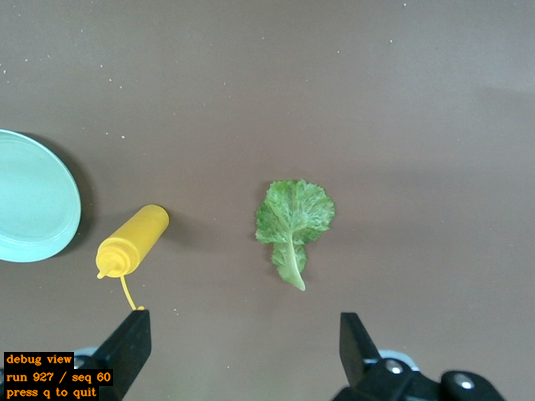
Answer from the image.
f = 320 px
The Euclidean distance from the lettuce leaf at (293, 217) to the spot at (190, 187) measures 160 millimeters.
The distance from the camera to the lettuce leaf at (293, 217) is 485 millimeters.
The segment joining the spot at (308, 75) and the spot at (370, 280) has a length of 345 millimeters.
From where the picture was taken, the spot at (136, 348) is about 134 millimeters away.
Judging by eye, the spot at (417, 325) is 577 millimeters from the camera.
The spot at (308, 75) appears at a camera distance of 444 millimeters.
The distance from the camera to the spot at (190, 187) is 487 millimeters.
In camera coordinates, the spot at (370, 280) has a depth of 546 millimeters.
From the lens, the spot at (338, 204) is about 503 millimeters away.
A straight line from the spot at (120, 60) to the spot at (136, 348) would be 416 millimeters long.
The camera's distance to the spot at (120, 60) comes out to 432 millimeters.
